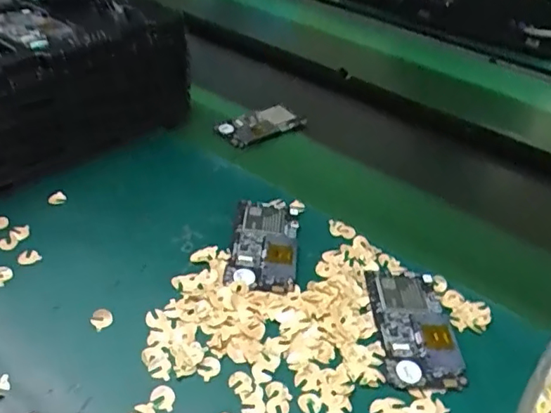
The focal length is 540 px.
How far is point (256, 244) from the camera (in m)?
0.534
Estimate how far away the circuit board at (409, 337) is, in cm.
47.4
